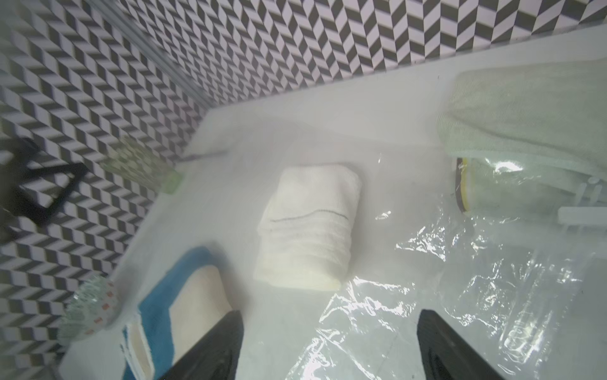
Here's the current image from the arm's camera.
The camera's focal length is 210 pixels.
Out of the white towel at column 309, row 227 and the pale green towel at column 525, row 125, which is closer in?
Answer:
the pale green towel
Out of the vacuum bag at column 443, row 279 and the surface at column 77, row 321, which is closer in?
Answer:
the vacuum bag at column 443, row 279
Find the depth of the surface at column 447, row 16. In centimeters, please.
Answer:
32.1 cm
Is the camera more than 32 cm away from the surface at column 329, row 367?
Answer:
no
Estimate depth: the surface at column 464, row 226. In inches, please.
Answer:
8.7 in
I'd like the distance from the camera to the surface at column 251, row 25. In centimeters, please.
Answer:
43.5 cm
